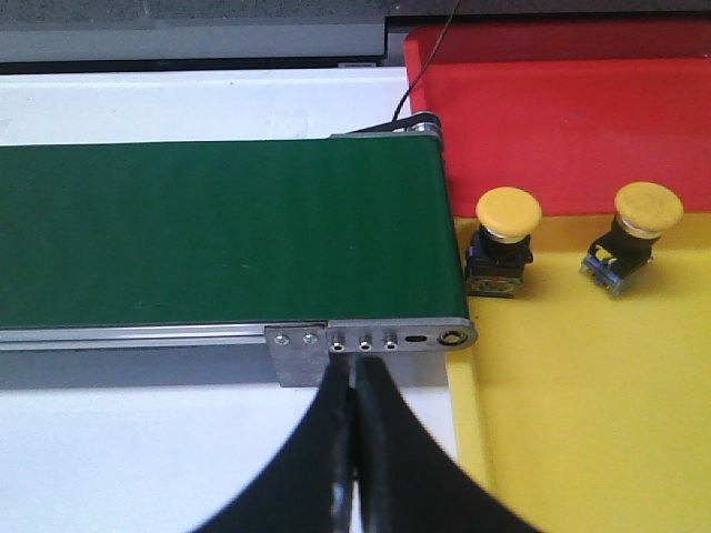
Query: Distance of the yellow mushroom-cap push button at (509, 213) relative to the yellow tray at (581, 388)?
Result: 116 mm
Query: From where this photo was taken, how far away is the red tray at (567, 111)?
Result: 505 mm
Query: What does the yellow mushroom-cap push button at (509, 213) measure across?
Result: 36 mm
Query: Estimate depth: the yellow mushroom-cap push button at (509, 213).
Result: 325 mm
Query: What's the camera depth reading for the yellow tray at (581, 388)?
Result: 335 mm
